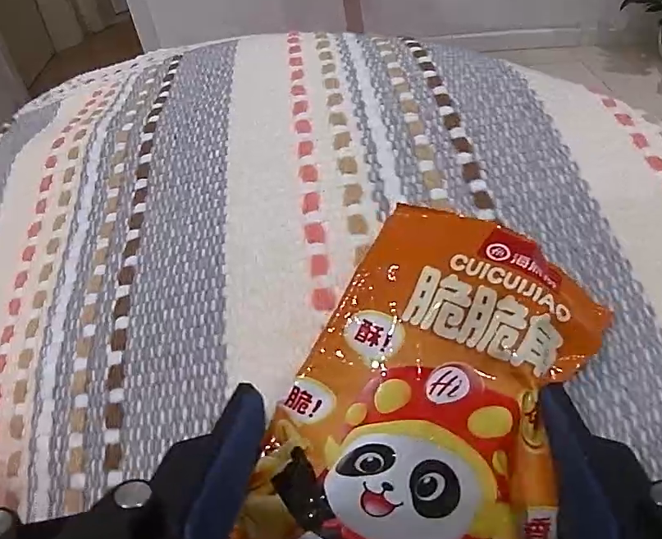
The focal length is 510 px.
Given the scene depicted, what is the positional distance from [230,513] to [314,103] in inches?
6.53

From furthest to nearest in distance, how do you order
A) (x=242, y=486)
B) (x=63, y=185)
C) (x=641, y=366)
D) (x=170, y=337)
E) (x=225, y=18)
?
(x=225, y=18)
(x=63, y=185)
(x=170, y=337)
(x=641, y=366)
(x=242, y=486)

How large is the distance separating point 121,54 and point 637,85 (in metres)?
2.34

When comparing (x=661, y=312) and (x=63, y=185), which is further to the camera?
(x=63, y=185)

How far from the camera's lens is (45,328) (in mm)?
166

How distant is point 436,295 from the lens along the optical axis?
0.13 metres

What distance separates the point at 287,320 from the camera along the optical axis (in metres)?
0.15

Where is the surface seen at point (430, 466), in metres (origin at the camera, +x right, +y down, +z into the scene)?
(0.021, 0.043, 0.102)

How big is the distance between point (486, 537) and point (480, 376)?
38 mm

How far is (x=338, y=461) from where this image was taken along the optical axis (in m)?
0.11

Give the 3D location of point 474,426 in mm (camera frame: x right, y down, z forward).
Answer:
(31, 35, 105)

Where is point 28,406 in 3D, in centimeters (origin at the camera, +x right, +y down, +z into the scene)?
(-10.8, 4.6, 14.9)

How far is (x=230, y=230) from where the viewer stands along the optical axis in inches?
6.81

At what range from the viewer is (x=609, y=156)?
16.2 cm

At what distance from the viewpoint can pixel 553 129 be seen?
17.3cm

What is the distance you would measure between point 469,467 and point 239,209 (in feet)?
0.39

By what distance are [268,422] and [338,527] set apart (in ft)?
0.13

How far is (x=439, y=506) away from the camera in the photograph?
98mm

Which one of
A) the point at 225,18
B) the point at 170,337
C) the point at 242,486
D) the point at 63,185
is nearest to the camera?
the point at 242,486

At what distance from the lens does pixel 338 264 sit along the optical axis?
15.7 cm

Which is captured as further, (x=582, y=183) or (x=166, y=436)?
(x=582, y=183)

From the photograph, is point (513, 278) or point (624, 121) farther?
point (624, 121)

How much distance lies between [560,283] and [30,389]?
6.92 inches
